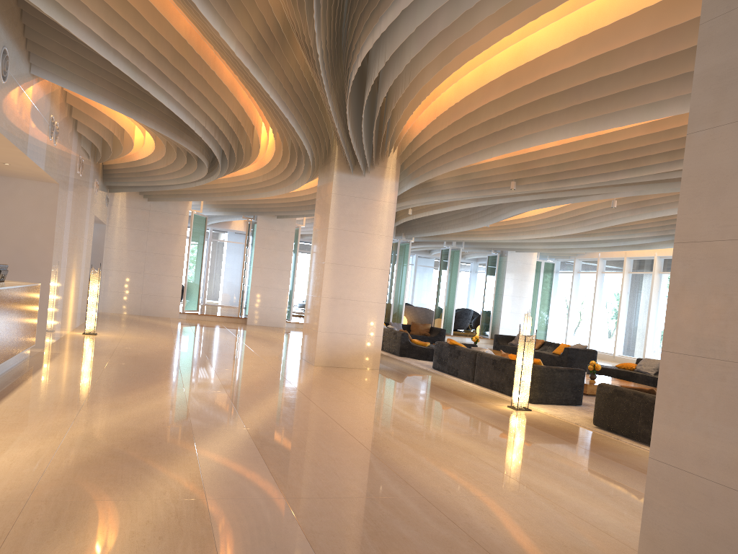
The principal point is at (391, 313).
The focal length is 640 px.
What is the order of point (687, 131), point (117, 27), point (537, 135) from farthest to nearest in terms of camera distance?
point (537, 135)
point (117, 27)
point (687, 131)

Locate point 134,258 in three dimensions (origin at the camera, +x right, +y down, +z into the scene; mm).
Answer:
(-7866, -1694, 19583)

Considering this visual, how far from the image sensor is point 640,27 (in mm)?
5531

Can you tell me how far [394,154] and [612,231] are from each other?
7.44 meters

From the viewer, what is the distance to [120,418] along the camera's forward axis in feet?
19.7

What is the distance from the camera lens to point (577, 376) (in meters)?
9.79

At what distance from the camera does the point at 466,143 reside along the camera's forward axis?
373 inches

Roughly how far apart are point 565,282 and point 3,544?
23.3m

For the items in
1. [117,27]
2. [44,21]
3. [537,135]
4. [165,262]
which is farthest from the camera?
[165,262]

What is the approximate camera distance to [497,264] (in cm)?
2385

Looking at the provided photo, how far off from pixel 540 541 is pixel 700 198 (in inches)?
87.3

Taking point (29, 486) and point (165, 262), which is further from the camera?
point (165, 262)

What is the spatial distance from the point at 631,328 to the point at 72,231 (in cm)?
1666

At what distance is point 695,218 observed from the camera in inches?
140

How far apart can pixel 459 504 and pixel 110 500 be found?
89.2 inches

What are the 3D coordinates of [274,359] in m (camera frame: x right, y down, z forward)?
(-2.16, 0.85, 11.90)

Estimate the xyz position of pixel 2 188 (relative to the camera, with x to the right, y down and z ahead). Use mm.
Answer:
(-5941, -1914, 9771)

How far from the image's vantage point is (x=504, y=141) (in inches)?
334

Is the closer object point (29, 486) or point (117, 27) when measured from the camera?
point (29, 486)

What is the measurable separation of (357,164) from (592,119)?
5195 millimetres

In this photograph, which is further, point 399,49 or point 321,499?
point 399,49

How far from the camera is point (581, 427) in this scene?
319 inches

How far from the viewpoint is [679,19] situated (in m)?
5.18
